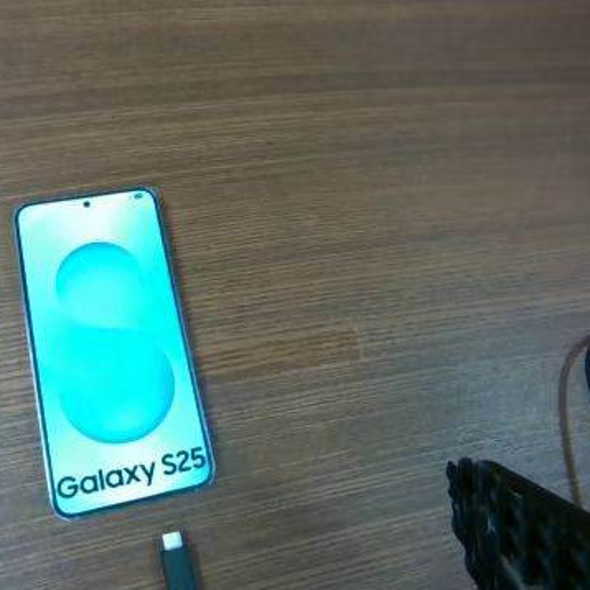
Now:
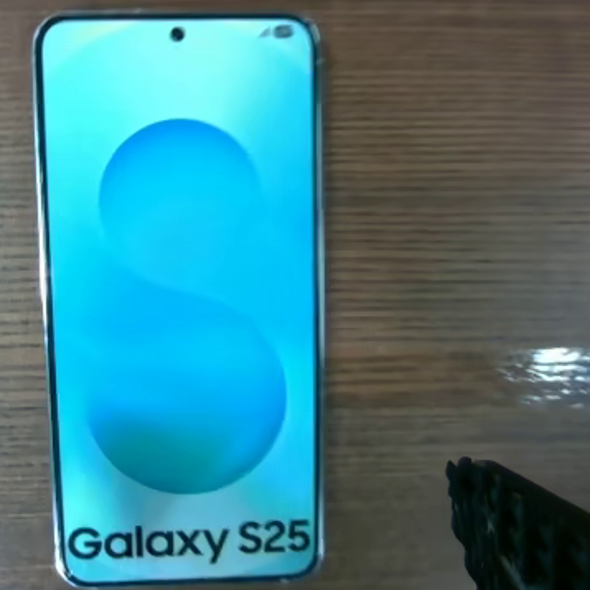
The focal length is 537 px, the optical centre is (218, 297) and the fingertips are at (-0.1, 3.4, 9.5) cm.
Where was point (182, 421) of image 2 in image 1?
[117, 398]
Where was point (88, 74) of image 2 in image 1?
[43, 228]
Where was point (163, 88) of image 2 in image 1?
[83, 229]
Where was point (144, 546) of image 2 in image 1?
[104, 482]
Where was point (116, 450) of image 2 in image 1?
[80, 423]
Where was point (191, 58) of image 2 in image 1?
[95, 213]
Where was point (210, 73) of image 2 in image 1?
[105, 219]
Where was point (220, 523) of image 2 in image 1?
[149, 458]
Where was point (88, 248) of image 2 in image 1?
[52, 312]
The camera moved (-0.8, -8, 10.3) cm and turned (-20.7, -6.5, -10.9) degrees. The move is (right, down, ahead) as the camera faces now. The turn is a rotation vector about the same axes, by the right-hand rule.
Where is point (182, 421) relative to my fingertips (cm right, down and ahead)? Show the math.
Match in image 1: (117, 398)
Lens distortion: small
Without the rotation = (117, 398) rotated by (20.7, 6.5, 10.9) degrees = (181, 188)
Parallax in y = 188 - 421 = -233 px
Pixels from centre = 188 - 297 = -109 px
Depth = (focal length · move down - pixels from centre · move ahead) / parallax = (537 · (-8) - (-109) · 10.3) / (-233) = (-4296 - (-1122.7)) / (-233) = -3173.3 / (-233) = 13.6 cm
Right of the camera = (x - centre x) · depth / focal length = (182 - 218) · 13.6 / 537 = -0.9 cm
Down from the camera = (y - centre y) · depth / focal length = (421 - 297) · 13.6 / 537 = 3.1 cm
Offset = (right, down, depth) - fingertips = (-0.9, 3.1, 13.6) - (-0.1, 3.4, 9.5) = (-0.8, -0.3, 4.1) cm
Would the fingertips close on that exact spot? no
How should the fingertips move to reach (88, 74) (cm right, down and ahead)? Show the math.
Match in image 1: (43, 228)
Lens distortion: small
Without the rotation = (43, 228) rotated by (20.7, 6.5, 10.9) degrees = (128, -13)
Parallax in y = -13 - 74 = -87 px
Pixels from centre = -13 - 297 = -310 px
Depth = (focal length · move down - pixels from centre · move ahead) / parallax = (537 · (-8) - (-310) · 10.3) / (-87) = (-4296 - (-3193)) / (-87) = -1103 / (-87) = 12.7 cm
Right of the camera = (x - centre x) · depth / focal length = (88 - 218) · 12.7 / 537 = -3.1 cm
Down from the camera = (y - centre y) · depth / focal length = (74 - 297) · 12.7 / 537 = -5.3 cm
Offset = (right, down, depth) - fingertips = (-3.1, -5.3, 12.7) - (-0.1, 3.4, 9.5) = (-3.0, -8.7, 3.2) cm
Would the fingertips close on that exact spot? no
